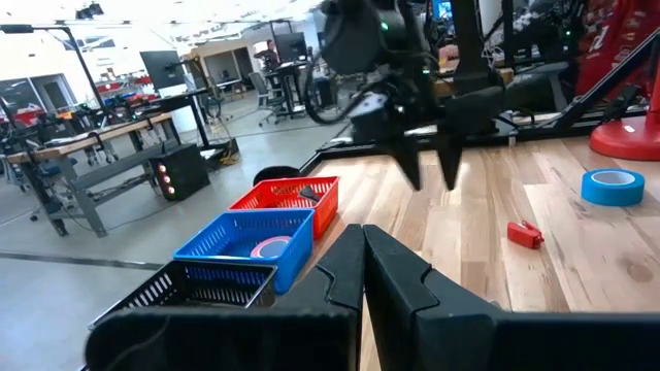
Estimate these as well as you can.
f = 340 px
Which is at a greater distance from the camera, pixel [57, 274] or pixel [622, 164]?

Pixel [57, 274].

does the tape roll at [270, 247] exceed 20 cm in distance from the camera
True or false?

True.

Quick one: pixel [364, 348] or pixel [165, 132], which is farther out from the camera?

Pixel [165, 132].

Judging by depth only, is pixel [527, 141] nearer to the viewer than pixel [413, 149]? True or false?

False.

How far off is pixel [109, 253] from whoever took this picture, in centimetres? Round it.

Roughly 265 cm.

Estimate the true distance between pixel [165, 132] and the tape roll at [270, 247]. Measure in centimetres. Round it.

Roughly 362 cm.

